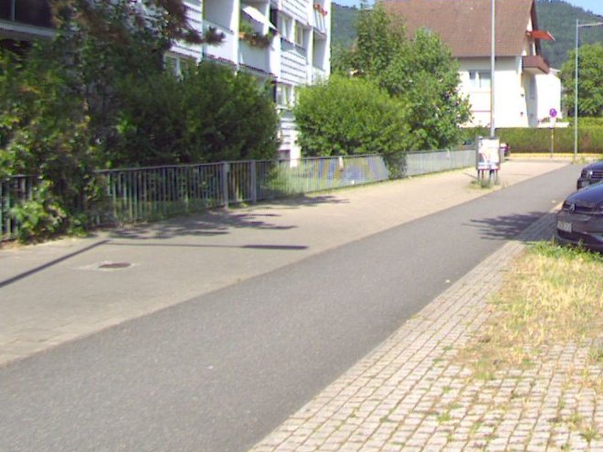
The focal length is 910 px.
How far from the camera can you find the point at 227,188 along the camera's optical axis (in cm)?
1655

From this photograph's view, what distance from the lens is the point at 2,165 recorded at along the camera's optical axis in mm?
11269

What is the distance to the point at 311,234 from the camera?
41.9 feet

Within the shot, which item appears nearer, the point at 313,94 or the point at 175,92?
the point at 175,92

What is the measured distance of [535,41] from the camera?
7043 centimetres

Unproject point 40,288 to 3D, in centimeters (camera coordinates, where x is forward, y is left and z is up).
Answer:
(847, 215, -48)

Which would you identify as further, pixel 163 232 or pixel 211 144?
pixel 211 144

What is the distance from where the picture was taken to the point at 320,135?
25231mm

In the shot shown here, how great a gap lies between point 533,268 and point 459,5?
6067 cm

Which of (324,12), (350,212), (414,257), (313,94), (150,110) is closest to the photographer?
(414,257)

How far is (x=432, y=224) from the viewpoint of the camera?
558 inches

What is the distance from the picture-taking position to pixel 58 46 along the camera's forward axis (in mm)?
21928

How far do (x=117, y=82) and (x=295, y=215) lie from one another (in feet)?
14.9

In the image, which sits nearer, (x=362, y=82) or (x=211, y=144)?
(x=211, y=144)

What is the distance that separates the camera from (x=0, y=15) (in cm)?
1974

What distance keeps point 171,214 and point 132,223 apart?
1.25m

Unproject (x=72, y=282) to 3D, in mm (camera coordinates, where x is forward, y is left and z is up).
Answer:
(8706, 1951, -450)

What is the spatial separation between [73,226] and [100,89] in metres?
6.77

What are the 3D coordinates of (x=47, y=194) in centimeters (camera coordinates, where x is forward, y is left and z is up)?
(1197, 300, 40)

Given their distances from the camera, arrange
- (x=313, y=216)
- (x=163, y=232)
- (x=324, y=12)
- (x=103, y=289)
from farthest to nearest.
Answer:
(x=324, y=12) → (x=313, y=216) → (x=163, y=232) → (x=103, y=289)

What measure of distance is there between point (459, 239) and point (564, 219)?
4.99ft

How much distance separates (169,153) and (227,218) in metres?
2.92

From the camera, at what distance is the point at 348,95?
2541 centimetres
